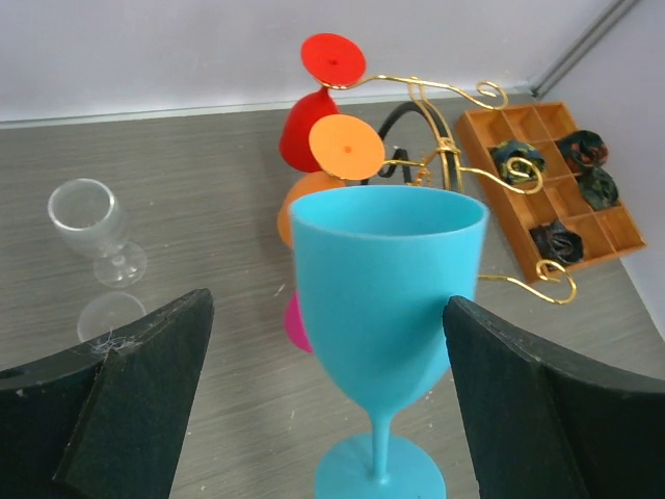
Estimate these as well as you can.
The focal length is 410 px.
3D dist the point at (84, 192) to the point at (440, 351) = 402 mm.
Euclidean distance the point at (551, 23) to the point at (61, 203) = 876 mm.
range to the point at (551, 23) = 774 mm.
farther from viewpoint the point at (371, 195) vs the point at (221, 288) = The point at (221, 288).
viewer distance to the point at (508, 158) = 735 mm.
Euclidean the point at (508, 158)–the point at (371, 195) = 627 mm.
